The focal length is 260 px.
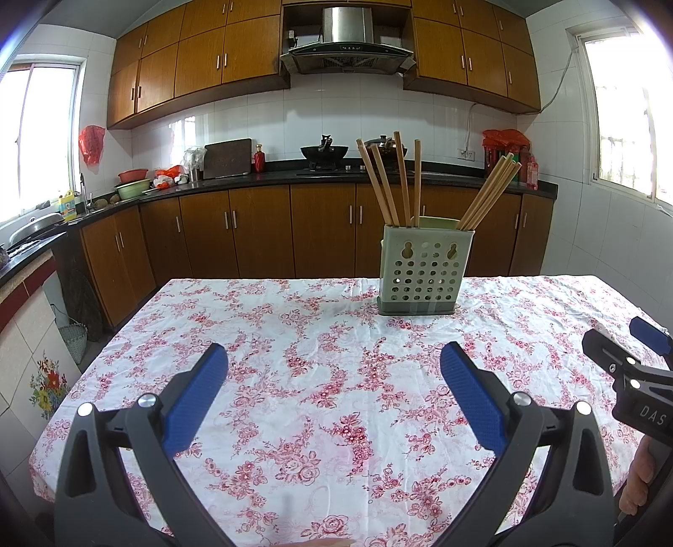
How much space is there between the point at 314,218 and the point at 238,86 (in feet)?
3.48

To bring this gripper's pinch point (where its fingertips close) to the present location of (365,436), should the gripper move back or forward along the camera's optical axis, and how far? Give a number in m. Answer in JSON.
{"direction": "forward", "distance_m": 0.063}

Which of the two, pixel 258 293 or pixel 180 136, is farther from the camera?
pixel 180 136

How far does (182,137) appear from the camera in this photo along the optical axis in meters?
1.60

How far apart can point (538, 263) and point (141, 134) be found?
3412mm

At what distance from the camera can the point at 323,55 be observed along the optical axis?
44.37 inches

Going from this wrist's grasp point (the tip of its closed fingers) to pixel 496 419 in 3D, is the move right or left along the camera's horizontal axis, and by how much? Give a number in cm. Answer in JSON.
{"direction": "right", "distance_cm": 5.1}

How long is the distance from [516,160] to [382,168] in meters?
1.94

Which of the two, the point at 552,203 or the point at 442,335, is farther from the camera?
the point at 552,203

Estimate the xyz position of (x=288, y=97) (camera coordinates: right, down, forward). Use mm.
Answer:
(-330, -1271, 1522)

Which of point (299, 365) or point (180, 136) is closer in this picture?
point (299, 365)

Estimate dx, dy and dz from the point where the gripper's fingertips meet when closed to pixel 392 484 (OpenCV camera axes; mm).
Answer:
(45, 128, 17)

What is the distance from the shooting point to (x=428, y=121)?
1.58 metres

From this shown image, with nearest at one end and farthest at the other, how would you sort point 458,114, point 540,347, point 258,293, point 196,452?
point 196,452 → point 540,347 → point 258,293 → point 458,114

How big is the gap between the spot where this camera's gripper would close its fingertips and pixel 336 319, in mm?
231

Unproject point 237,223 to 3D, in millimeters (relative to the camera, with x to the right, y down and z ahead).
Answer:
(-557, -290, 1383)

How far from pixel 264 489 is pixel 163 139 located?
2.38 meters

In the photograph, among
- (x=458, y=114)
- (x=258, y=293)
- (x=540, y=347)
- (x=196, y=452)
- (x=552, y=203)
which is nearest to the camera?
(x=196, y=452)

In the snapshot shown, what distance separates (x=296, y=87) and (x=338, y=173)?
0.86 meters

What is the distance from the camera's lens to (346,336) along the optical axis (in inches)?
12.84

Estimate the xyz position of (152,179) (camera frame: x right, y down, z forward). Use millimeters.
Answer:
(-1532, -801, 1675)

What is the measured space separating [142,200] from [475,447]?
1893mm

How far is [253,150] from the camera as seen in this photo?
1678mm

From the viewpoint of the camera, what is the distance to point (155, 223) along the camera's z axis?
1.37 m

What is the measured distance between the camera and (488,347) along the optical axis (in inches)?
11.33

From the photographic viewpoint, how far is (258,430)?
0.20 meters

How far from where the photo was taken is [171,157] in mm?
1664
